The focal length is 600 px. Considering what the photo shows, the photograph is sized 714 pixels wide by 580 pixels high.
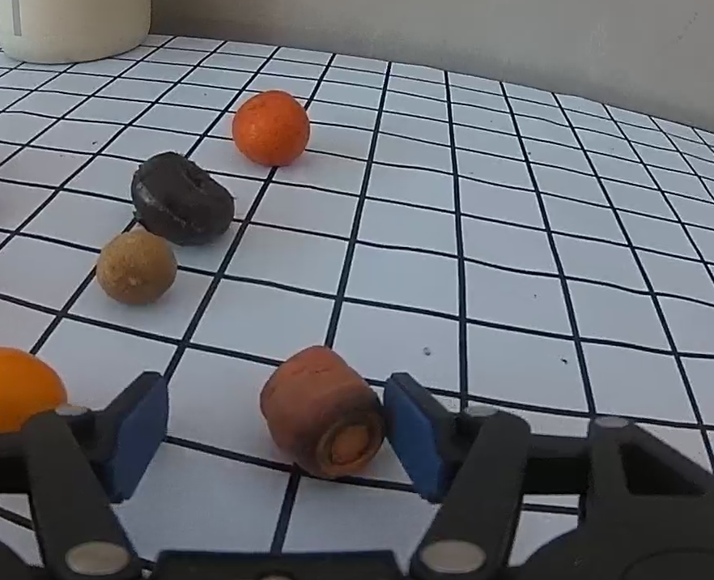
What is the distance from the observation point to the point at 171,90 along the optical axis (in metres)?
0.38

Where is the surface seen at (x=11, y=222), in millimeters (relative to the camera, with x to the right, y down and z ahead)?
(-152, -28, 236)

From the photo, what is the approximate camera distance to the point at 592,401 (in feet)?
0.66

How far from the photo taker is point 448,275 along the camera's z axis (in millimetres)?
249

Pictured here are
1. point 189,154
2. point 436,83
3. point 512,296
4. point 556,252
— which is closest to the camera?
point 512,296

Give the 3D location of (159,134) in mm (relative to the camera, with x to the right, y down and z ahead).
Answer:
(-111, -88, 320)

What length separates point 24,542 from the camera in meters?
0.12

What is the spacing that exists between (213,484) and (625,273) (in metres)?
0.21

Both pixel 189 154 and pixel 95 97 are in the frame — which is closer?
pixel 189 154

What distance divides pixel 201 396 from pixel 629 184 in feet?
0.97

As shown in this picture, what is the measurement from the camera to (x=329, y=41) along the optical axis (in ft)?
1.66

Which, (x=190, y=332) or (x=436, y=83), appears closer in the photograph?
(x=190, y=332)

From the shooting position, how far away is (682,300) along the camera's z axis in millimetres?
259

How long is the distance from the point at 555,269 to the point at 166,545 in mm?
200

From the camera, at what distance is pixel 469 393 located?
0.649ft

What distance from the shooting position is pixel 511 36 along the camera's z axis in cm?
48.4

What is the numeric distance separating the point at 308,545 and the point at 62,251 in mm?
157

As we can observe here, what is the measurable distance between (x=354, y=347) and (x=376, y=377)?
1.5 centimetres

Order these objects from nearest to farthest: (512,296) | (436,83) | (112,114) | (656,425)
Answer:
(656,425), (512,296), (112,114), (436,83)

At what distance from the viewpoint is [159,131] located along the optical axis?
323mm

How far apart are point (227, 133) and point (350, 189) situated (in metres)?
0.09

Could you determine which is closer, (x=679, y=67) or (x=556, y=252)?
(x=556, y=252)

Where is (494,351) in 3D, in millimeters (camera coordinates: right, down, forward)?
(50, 22, 216)
